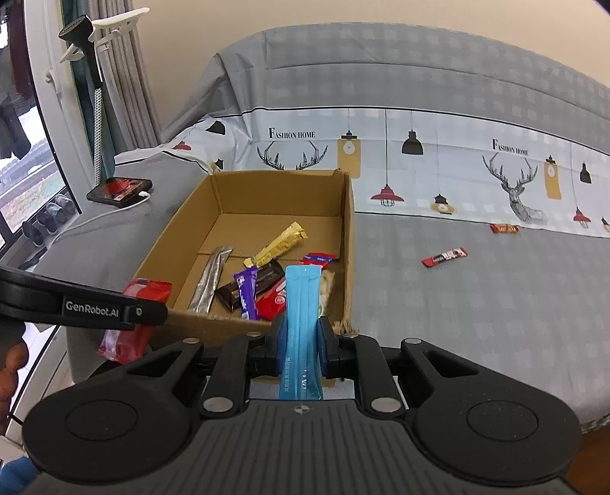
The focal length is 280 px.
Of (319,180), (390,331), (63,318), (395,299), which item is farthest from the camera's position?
(319,180)

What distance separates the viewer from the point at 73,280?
12.32 inches

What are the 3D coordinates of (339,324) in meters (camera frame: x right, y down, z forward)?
(0.036, 0.067, 0.274)

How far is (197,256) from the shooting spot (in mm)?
512

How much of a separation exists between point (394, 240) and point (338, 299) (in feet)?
0.727

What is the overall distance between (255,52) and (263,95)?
0.448 ft

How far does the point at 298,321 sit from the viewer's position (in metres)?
0.143

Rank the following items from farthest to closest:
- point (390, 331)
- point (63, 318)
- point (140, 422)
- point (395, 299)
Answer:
1. point (395, 299)
2. point (390, 331)
3. point (63, 318)
4. point (140, 422)

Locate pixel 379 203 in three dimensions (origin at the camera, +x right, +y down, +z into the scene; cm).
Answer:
(18.0, -12.5, 65.0)

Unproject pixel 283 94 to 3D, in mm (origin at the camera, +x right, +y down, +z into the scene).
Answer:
(-51, -438, 685)

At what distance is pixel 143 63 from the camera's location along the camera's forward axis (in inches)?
32.11

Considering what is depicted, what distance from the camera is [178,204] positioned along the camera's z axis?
0.504 metres

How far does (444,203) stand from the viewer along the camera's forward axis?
62.6 cm

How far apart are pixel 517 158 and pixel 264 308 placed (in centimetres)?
75.6

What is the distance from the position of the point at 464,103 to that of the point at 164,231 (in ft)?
2.505

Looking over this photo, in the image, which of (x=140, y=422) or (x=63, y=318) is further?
(x=63, y=318)

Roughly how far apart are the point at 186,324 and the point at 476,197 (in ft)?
2.281

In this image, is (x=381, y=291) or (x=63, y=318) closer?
(x=63, y=318)

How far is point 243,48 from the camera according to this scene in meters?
0.633

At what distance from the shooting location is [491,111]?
573 millimetres

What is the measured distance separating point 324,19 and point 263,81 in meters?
0.305

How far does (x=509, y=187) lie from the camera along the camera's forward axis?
0.607 meters

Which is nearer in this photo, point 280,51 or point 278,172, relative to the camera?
point 278,172
